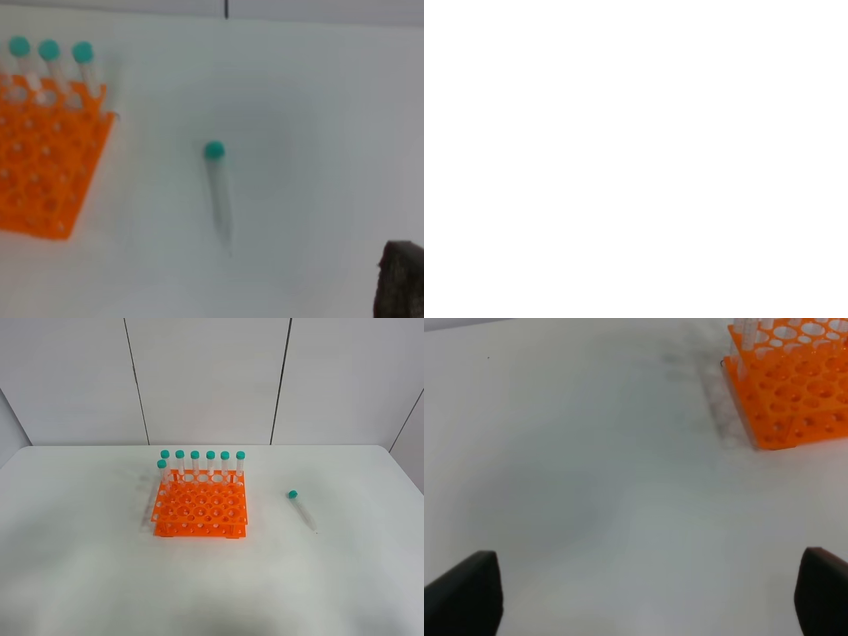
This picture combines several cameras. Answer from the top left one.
depth of the tube at column 218, row 186 (inches)	21.6
left or right the tube at column 218, row 186	right
